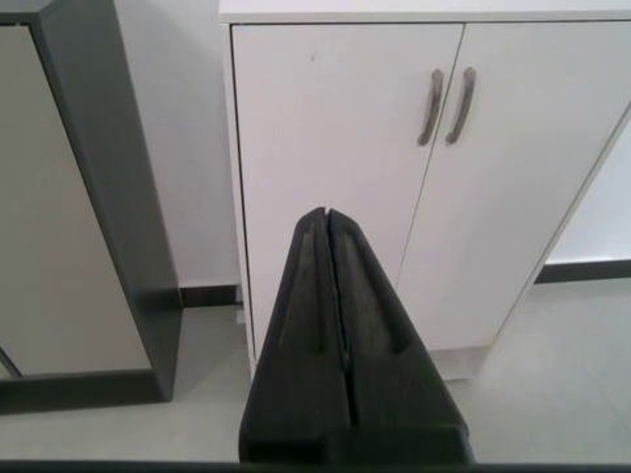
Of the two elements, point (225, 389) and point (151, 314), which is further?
point (225, 389)

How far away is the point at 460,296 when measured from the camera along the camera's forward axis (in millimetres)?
873

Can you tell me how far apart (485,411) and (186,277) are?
82.6cm

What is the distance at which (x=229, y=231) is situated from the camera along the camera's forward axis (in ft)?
3.478

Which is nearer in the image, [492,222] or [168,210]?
[492,222]

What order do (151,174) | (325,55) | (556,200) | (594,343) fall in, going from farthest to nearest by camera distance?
(594,343) → (151,174) → (556,200) → (325,55)

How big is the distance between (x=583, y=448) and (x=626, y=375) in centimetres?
26.8

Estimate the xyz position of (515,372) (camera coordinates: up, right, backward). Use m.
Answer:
(-0.348, 0.508, -1.126)

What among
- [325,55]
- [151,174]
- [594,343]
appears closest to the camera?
[325,55]

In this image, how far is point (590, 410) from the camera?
106.5 cm

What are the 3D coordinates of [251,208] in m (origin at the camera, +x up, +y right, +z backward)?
(0.042, -0.097, -0.644)

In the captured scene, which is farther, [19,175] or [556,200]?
[556,200]

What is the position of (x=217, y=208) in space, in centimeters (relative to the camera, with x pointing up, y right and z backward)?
(6.6, -23.4, -101.2)

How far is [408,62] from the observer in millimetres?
534

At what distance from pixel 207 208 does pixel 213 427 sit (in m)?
0.508

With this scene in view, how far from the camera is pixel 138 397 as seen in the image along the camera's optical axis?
0.962 meters

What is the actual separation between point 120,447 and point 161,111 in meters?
0.728

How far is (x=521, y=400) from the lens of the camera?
1.075 meters

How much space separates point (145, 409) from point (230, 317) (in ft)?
1.021

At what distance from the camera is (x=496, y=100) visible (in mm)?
589

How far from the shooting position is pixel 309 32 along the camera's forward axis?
0.492m

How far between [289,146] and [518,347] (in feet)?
3.023

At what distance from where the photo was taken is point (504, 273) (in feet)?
2.762
